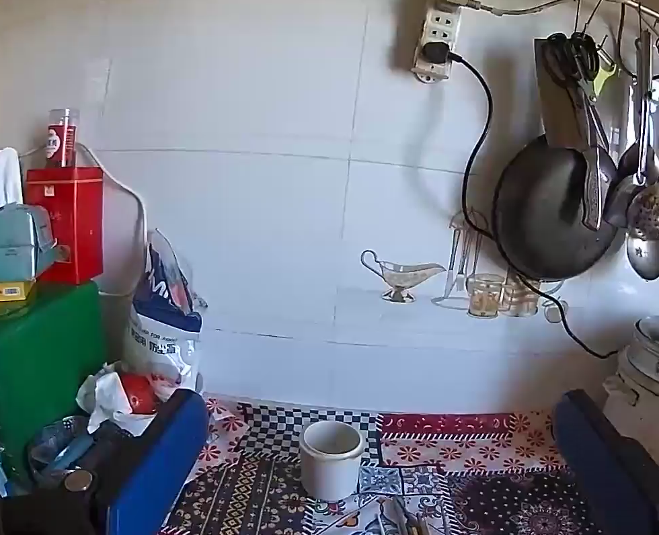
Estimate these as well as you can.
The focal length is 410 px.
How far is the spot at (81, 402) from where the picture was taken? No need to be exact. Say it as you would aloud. Fifty-four centimetres.
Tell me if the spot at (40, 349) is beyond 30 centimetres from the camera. Yes.
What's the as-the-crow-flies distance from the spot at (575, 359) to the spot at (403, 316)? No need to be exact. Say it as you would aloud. Thirty-five centimetres.
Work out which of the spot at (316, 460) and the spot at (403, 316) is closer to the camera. The spot at (316, 460).
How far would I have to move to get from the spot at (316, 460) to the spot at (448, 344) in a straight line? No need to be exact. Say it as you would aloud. Thirty centimetres.
